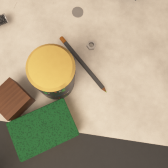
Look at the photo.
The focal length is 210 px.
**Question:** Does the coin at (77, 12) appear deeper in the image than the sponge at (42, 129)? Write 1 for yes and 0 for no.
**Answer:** 1

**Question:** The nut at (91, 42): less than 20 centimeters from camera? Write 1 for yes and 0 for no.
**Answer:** 0

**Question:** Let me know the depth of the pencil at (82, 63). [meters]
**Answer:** 0.39 meters

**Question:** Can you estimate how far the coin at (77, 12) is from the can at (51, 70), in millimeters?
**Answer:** 194 millimeters

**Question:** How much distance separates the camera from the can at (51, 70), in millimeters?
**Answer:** 270 millimeters

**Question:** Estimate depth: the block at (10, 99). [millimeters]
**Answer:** 332 millimeters

